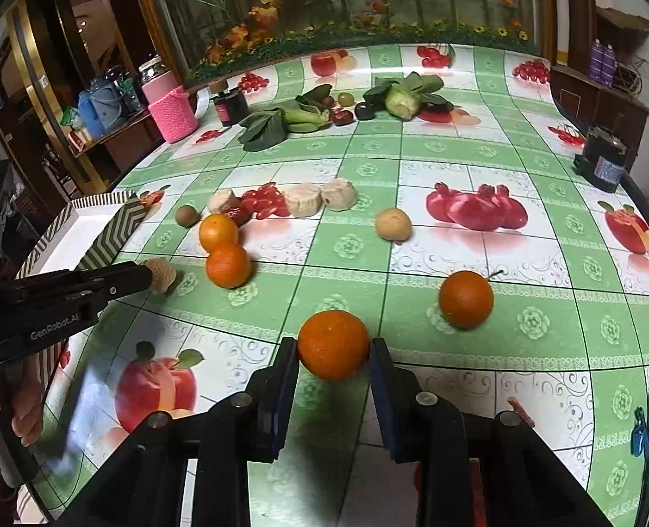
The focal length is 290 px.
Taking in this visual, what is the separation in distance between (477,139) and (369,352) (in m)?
0.287

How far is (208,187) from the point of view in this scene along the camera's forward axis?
12.11 inches

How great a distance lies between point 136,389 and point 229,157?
0.989 ft

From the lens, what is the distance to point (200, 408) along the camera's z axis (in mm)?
142

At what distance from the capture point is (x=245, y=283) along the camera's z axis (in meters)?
0.199

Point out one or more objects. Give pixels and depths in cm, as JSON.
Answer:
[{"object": "orange", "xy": [334, 345], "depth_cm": 11.1}]

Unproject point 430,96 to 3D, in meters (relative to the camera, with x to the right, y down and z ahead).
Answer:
(0.143, -0.231, 0.322)

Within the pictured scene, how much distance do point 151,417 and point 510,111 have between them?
51.0cm

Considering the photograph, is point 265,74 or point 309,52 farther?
point 309,52

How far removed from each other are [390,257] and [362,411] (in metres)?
0.103

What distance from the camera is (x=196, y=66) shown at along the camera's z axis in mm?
1121

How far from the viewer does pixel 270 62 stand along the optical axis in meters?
1.050

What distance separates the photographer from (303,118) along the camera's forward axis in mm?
332

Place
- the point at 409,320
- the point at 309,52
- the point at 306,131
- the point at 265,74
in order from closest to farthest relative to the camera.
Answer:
the point at 409,320, the point at 306,131, the point at 265,74, the point at 309,52

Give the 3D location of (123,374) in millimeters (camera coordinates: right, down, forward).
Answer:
(-153, 82, 164)

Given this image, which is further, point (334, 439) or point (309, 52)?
point (309, 52)

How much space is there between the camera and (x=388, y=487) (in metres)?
0.100

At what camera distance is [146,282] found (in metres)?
0.182
